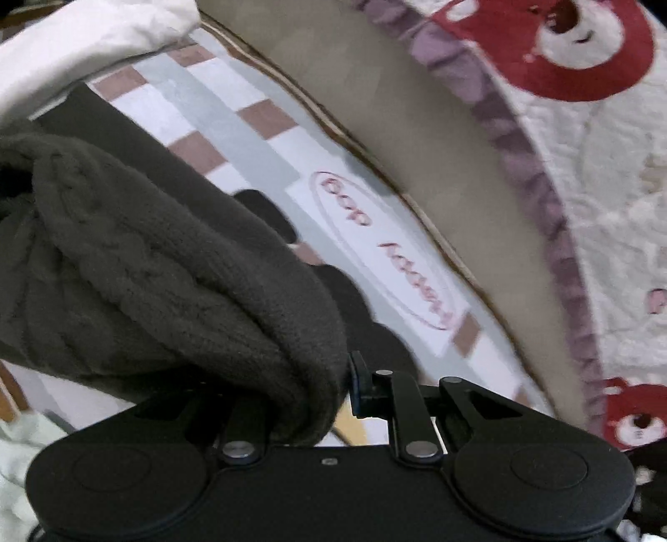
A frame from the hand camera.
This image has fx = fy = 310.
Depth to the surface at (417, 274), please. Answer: 0.409 m
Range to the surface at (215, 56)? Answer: 0.381 m
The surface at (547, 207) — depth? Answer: 0.295 m
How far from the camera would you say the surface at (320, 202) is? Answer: 0.376 m
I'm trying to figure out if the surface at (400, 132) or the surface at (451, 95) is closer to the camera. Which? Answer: the surface at (451, 95)
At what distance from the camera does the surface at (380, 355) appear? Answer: 0.331 m
